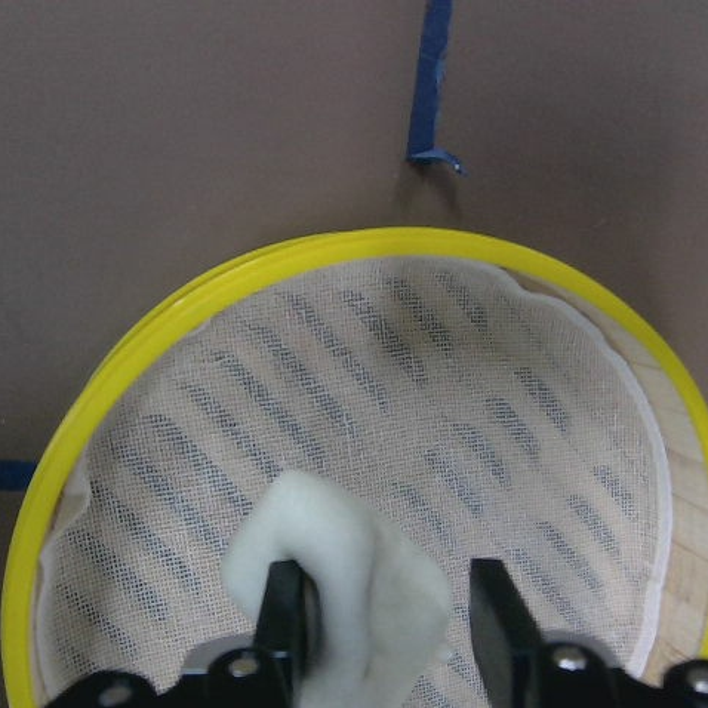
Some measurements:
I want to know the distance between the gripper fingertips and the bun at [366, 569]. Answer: My estimate: 0.9 cm.
